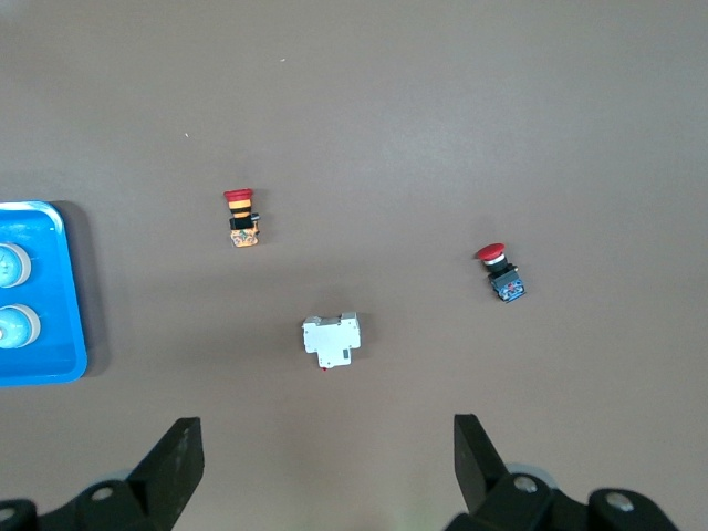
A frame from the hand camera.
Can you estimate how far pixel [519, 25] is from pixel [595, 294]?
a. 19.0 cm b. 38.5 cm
b
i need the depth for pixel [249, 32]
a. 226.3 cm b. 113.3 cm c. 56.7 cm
c
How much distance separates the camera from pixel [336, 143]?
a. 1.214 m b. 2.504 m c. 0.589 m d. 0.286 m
c
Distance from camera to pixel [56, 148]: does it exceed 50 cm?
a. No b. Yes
b
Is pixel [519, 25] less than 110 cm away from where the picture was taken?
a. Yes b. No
a
